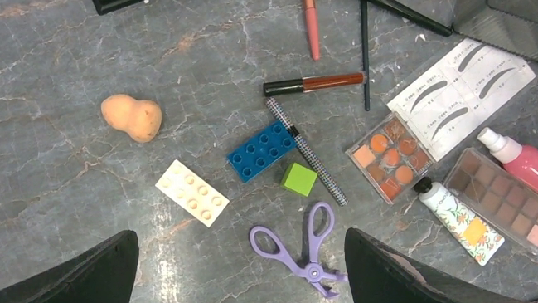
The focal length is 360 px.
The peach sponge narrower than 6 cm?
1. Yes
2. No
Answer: 1. Yes
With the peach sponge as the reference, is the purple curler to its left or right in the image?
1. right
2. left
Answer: 1. right
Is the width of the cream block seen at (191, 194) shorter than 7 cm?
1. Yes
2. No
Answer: 1. Yes
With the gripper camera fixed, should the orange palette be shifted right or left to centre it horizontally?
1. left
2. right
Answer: 1. left
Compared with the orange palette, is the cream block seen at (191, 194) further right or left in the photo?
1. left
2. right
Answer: 1. left
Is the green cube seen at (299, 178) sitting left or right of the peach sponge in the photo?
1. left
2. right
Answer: 2. right
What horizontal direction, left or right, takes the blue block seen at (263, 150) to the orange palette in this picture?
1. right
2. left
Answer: 1. right
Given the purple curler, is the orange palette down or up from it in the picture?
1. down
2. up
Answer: 2. up
